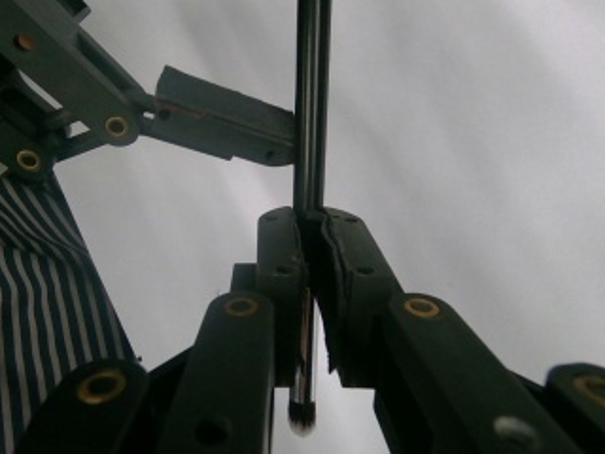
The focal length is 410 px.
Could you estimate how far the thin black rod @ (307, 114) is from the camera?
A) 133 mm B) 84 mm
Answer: B) 84 mm
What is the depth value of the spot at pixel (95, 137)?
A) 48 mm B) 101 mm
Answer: B) 101 mm
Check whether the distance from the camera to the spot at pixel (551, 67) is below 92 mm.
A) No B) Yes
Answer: A) No
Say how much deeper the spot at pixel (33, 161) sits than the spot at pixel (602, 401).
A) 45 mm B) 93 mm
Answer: A) 45 mm
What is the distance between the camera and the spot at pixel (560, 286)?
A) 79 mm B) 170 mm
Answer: B) 170 mm
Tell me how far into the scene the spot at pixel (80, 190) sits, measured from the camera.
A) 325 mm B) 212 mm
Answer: B) 212 mm
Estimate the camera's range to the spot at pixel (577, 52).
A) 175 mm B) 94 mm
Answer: A) 175 mm
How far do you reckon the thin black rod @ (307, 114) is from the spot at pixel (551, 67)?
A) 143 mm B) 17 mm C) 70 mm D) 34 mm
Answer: A) 143 mm
